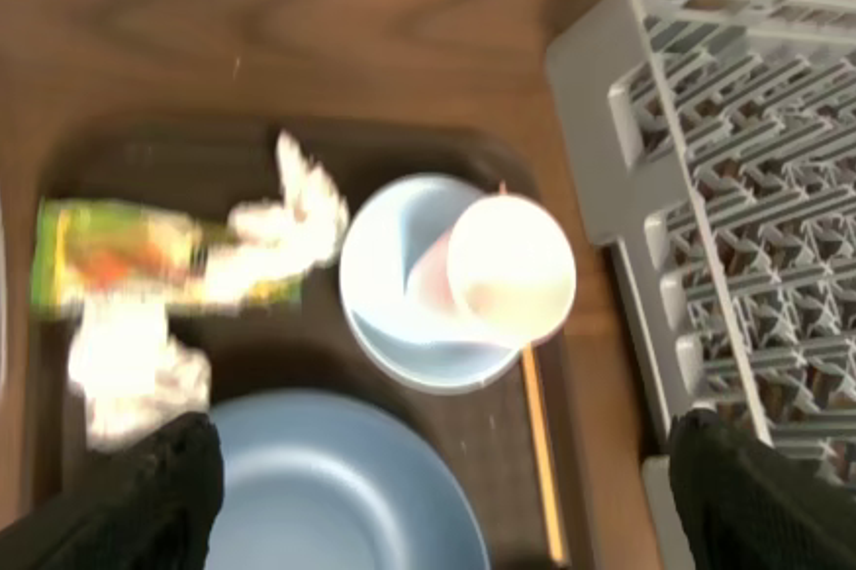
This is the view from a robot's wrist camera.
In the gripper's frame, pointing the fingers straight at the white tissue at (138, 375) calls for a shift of 15 centimetres left and 13 centimetres down.
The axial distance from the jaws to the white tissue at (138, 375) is 17 centimetres.
